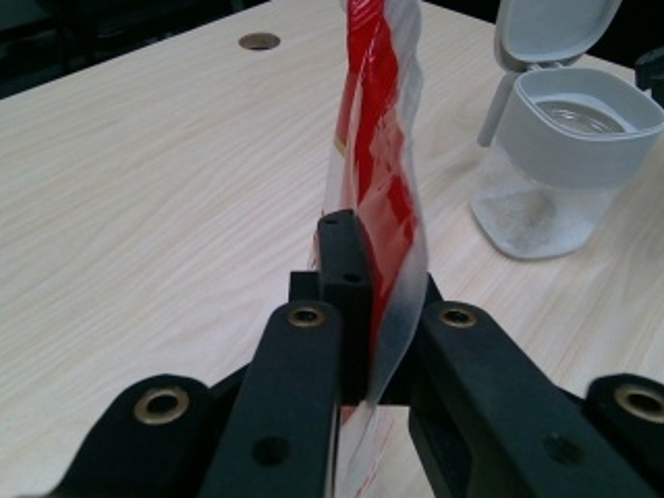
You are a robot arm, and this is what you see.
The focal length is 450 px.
Q1. between the point at x=187, y=220 and the point at x=422, y=432 which is further from camera
A1. The point at x=187, y=220.

Q2. Is the point at x=318, y=111 more in the foreground than the point at x=552, y=59? Answer yes or no.
A2. No.

Q3. How far away from the viewer does the point at x=287, y=218 sit?
A3. 33 centimetres.

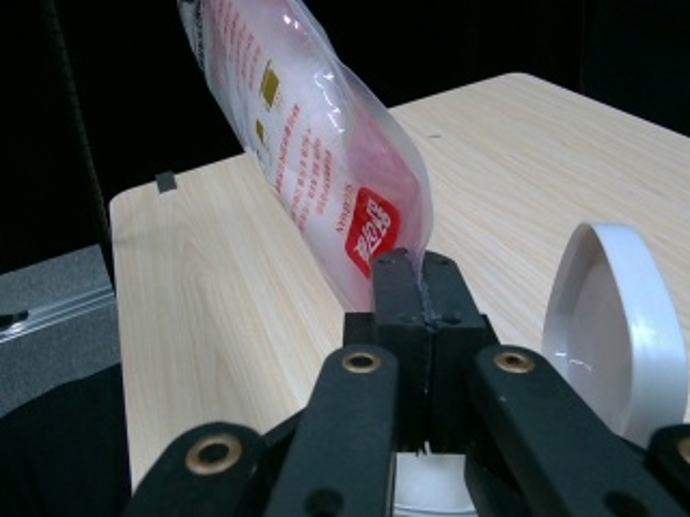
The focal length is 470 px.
Q4. between the point at x=512, y=85 and the point at x=208, y=240 which is further from camera
A4. The point at x=512, y=85.

Q5. Is the point at x=272, y=302 more in the foreground than the point at x=182, y=401? Answer yes or no.
A5. No.

Q6. How far away from the viewer does the point at x=167, y=242 sit?
A6. 47 centimetres.

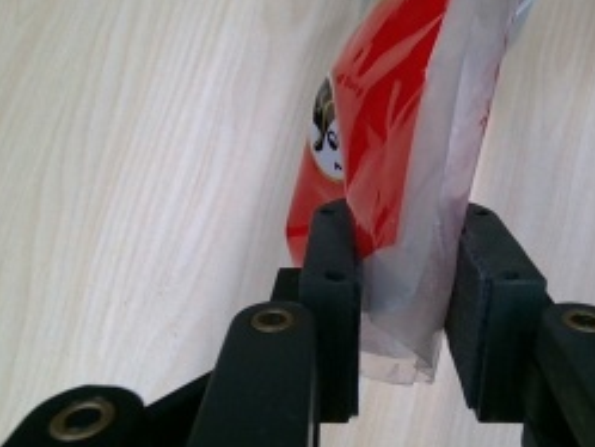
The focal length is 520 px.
Q7. between the point at x=579, y=17 and the point at x=37, y=39 which is further from camera
A7. The point at x=37, y=39.

Q8. Is the point at x=395, y=125 more in the foreground than the point at x=261, y=225? Answer yes or no.
A8. Yes.

Q9. How far away from the viewer does the point at x=8, y=266 sit?
A9. 34 centimetres.

